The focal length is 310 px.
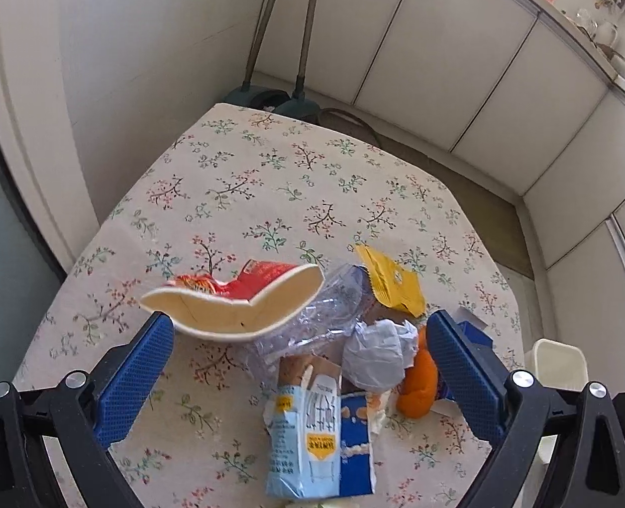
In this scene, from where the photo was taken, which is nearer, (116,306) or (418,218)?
(116,306)

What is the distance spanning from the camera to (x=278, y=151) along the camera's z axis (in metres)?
0.448

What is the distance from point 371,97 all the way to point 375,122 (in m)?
0.115

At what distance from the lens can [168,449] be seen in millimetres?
214

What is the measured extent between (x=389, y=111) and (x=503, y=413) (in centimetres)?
108.7

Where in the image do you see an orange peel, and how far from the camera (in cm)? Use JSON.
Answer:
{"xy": [418, 384], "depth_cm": 29.4}

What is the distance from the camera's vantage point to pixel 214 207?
1.200ft

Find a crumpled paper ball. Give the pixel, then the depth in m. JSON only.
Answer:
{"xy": [378, 353], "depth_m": 0.254}

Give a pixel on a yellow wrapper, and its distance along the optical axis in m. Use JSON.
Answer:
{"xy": [390, 281], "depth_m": 0.306}

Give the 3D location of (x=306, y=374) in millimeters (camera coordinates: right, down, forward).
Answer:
(-4, 94, 229)

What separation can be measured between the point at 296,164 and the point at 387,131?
759 mm

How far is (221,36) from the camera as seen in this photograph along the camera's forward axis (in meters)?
0.625

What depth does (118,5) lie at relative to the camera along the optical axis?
0.868 ft

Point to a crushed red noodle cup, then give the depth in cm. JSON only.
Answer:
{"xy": [237, 303], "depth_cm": 22.5}

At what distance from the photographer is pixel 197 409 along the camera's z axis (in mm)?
245

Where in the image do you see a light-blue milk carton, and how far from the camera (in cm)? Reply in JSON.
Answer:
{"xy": [307, 444], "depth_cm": 20.7}

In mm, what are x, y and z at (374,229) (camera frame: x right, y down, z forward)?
(85, -33, 424)

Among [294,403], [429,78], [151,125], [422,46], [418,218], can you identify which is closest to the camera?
[294,403]

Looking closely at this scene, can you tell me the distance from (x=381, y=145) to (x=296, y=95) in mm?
397

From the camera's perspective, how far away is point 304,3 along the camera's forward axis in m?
0.720

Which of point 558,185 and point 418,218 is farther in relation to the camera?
point 558,185

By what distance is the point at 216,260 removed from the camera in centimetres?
33.2
